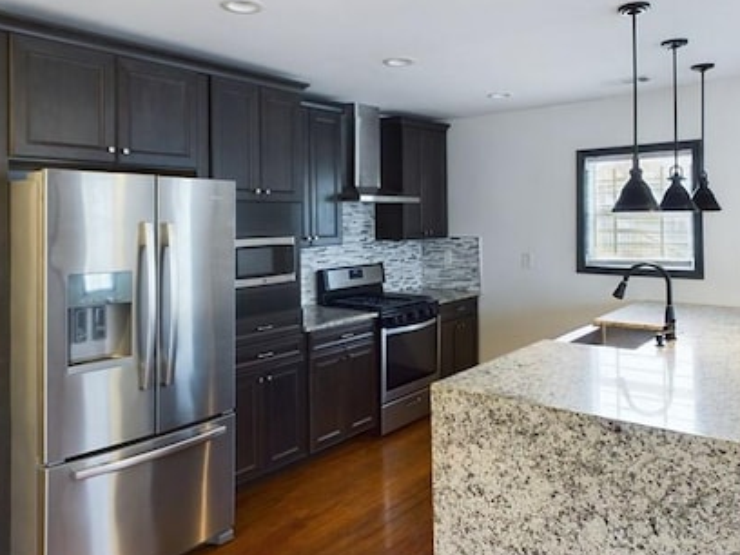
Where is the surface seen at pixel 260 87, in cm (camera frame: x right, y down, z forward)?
(-60, -103, 375)

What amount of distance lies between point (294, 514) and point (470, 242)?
2978mm

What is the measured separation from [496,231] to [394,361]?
1.53 metres

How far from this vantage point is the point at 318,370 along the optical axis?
13.5 feet

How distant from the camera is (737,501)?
1788mm

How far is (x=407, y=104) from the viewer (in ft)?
16.2

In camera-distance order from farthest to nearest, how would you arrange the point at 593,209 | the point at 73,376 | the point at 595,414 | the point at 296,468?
the point at 593,209 → the point at 296,468 → the point at 73,376 → the point at 595,414

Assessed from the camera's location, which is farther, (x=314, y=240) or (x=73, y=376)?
(x=314, y=240)

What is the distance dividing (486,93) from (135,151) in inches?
97.4

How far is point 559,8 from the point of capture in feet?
9.29

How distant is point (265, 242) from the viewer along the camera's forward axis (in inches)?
154

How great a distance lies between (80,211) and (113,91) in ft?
2.49

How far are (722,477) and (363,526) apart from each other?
1.88 metres

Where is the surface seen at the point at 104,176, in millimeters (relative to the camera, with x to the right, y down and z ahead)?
(-1007, -378, 2567)

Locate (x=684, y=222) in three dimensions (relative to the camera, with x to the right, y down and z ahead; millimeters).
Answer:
(2140, -371, 4601)

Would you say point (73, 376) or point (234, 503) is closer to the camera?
point (73, 376)

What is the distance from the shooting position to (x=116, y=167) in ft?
9.97

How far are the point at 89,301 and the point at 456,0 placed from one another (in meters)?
1.85

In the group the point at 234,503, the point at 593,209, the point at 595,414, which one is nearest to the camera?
the point at 595,414

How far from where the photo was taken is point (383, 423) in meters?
4.60

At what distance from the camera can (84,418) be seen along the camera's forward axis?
252 centimetres

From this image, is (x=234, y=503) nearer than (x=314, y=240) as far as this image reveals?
Yes

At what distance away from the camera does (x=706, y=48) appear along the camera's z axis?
3511 mm
